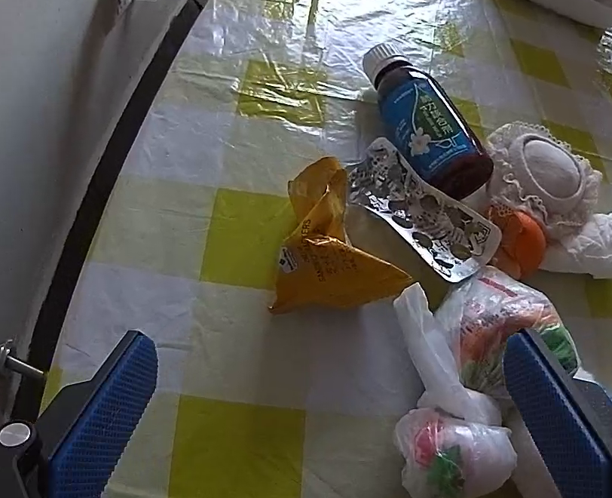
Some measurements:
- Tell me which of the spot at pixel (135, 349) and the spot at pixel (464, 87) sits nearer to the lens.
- the spot at pixel (135, 349)
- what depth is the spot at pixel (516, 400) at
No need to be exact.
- 0.10 m
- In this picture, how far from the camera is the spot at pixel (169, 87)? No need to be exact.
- 0.28 m
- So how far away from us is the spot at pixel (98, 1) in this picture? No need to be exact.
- 0.52 m
